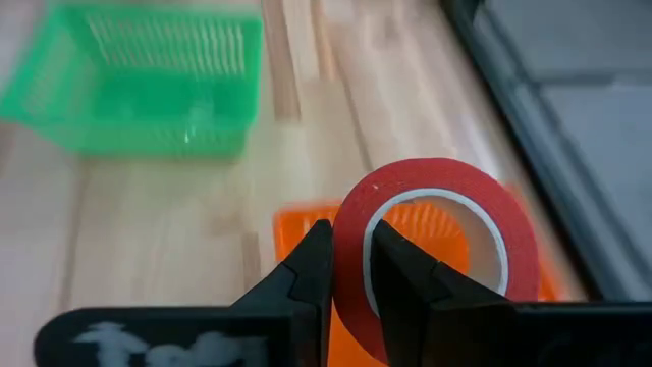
The estimated depth of the spot at pixel x=88, y=104 from the camera is 25.7 centimetres.
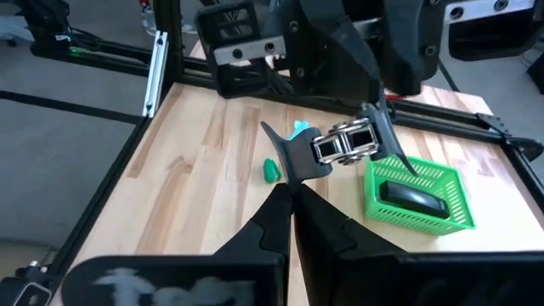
The estimated depth of the spot at pixel x=393, y=175 from the camera is 47.0 centimetres.
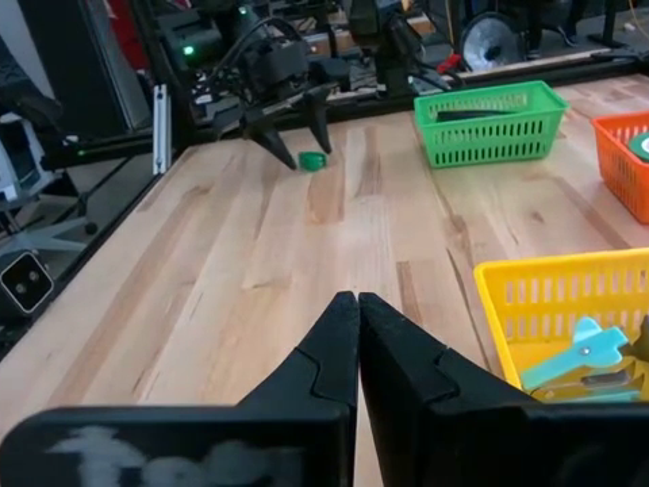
The estimated depth of the spot at pixel x=484, y=27 from the camera is 316.5 centimetres.
